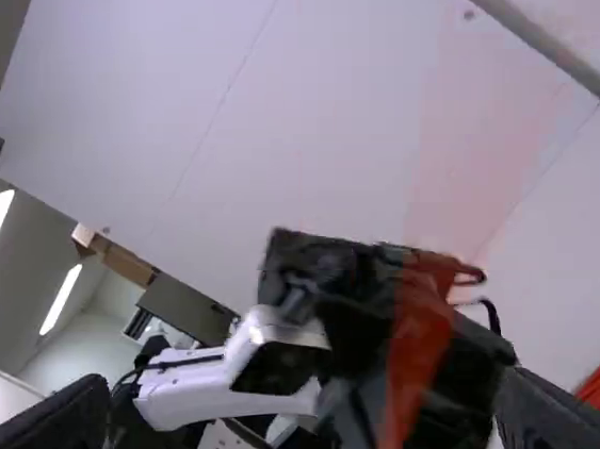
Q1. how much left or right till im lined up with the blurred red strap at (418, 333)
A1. Right by 5.5 cm.

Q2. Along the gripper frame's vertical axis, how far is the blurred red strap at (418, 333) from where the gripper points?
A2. Down by 5.4 cm.

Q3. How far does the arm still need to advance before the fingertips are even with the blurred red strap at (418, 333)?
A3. About 9.1 cm.

